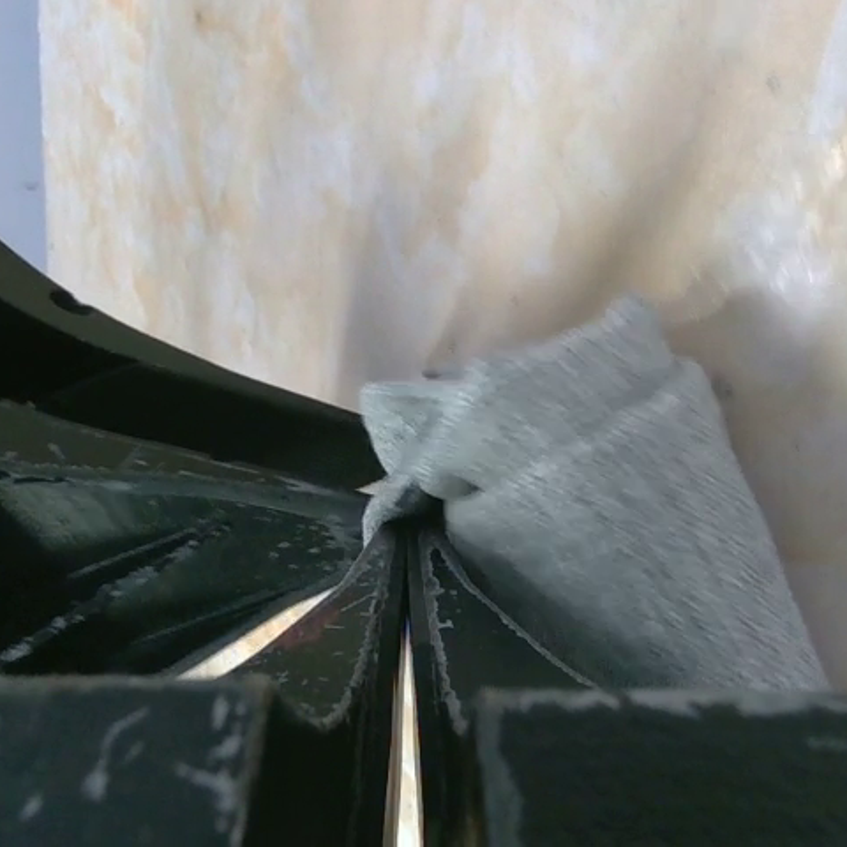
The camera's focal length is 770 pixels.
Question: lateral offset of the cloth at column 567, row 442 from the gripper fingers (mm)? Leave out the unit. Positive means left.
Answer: -24

